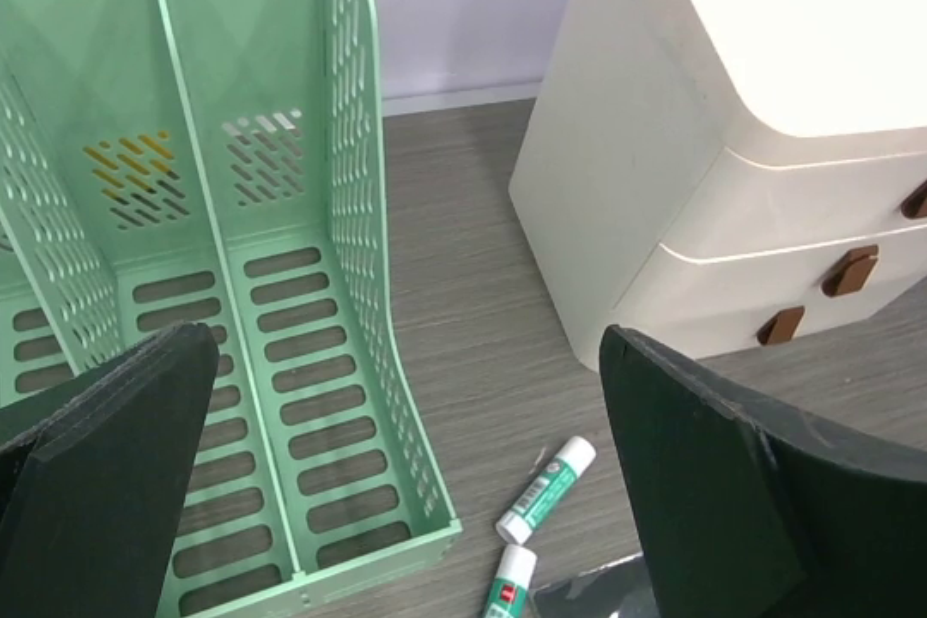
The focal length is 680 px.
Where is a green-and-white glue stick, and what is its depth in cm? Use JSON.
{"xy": [574, 459], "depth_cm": 43.1}
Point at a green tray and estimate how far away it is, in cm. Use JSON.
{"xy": [127, 146], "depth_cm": 39.3}
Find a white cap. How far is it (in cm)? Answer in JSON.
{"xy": [519, 562], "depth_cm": 39.4}
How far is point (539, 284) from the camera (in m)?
0.53
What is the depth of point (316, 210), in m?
0.50
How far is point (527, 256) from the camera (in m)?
0.54
